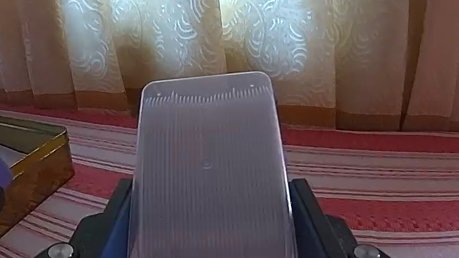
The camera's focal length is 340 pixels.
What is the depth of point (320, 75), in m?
0.443
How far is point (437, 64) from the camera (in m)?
0.399
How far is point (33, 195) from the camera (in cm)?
27.8
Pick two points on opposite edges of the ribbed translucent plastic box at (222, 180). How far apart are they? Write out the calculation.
Real span ≈ 5.0 cm
Edges: (133, 189), (286, 175)
Apparent span = √((286 - 133)² + (189 - 175)²) = 154 px
